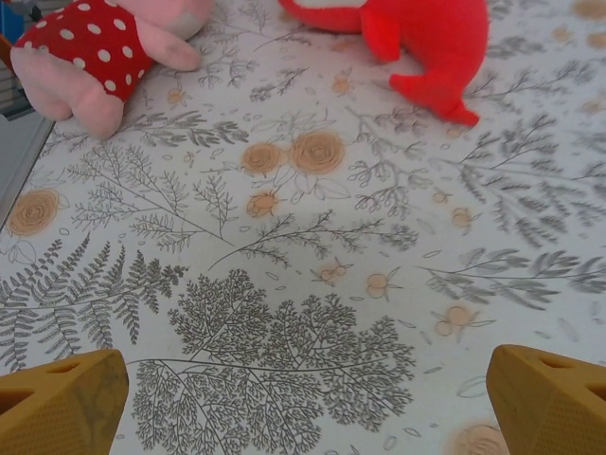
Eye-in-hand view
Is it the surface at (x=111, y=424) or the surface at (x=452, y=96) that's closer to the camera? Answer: the surface at (x=111, y=424)
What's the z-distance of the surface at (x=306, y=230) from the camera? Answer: 24.2cm
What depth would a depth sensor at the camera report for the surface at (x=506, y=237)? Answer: 22.4cm
